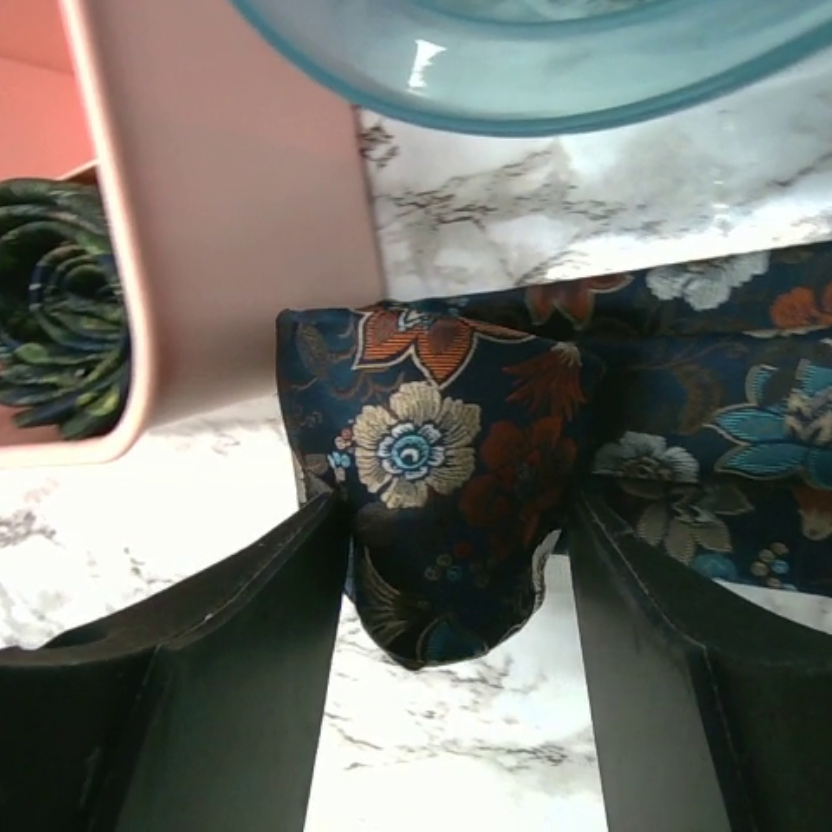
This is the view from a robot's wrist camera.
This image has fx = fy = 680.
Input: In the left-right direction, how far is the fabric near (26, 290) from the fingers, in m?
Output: 0.123 m to the left
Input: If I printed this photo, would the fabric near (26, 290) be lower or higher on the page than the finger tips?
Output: higher
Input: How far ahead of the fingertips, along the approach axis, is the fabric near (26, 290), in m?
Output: 0.069 m
